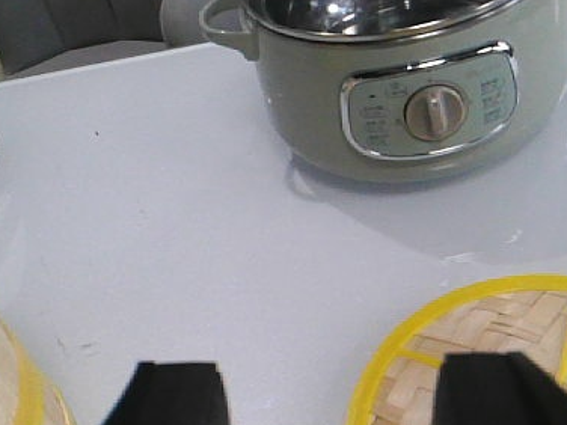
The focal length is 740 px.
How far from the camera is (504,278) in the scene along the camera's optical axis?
18.31 inches

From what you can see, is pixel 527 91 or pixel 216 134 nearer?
pixel 527 91

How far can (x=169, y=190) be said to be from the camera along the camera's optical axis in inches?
25.23

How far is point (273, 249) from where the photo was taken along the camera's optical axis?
1.835ft

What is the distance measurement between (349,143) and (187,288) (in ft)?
0.522

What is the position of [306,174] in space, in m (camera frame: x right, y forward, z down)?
(0.019, 0.613, -0.032)

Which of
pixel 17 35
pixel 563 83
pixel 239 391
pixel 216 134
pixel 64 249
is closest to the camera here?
pixel 239 391

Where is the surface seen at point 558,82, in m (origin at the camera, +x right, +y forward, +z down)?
(0.201, 0.537, -0.095)

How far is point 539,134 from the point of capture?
1.911 ft

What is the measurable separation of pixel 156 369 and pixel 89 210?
0.555m

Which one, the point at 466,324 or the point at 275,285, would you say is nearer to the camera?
the point at 466,324

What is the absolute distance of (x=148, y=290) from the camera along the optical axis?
558 millimetres

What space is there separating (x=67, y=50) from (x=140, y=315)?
1171 millimetres

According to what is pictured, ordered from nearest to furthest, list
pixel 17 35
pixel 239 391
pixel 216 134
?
pixel 239 391, pixel 216 134, pixel 17 35

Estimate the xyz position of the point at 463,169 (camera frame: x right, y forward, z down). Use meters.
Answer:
(0.133, 0.542, -0.032)

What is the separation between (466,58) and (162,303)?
274 millimetres

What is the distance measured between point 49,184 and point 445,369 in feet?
2.055

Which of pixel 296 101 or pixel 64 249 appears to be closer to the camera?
pixel 296 101

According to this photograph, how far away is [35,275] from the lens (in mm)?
600

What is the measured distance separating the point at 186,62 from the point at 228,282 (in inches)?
13.07

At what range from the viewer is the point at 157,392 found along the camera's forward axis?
0.103m

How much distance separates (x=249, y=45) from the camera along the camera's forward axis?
55.3cm

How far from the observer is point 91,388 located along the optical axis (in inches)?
19.83
